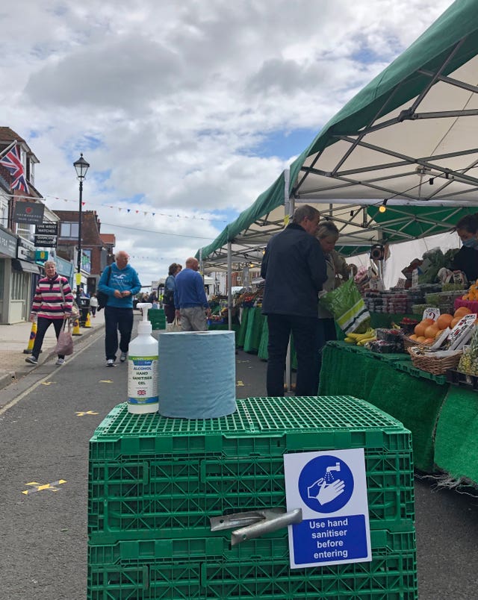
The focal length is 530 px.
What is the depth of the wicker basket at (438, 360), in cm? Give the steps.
Edges: (407, 350), (461, 354)
Physical span ≈ 35.2 cm
Span in pixels = sqrt((461 - 407)^2 + (354 - 350)^2) = 54 px
Depth = focal length * physical span / span in pixels = 530 * 35.2 / 54 = 345.5 cm
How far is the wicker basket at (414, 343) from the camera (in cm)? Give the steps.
Edges: (403, 343), (426, 343)
Physical span ≈ 18.7 cm
Span in pixels = 426 - 403 = 23 px
Depth = focal length * physical span / span in pixels = 530 * 18.7 / 23 = 430.9 cm
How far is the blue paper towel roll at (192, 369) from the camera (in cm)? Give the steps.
Edges: (196, 331), (196, 419)
Physical span ≈ 32.2 cm
Span in pixels = 419 - 331 = 88 px
Depth = focal length * physical span / span in pixels = 530 * 32.2 / 88 = 193.9 cm
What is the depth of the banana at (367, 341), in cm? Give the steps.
Edges: (356, 345), (376, 338)
Physical span ≈ 20.3 cm
Span in pixels = sqrt((376 - 356)^2 + (345 - 338)^2) = 21 px
Depth = focal length * physical span / span in pixels = 530 * 20.3 / 21 = 512.3 cm
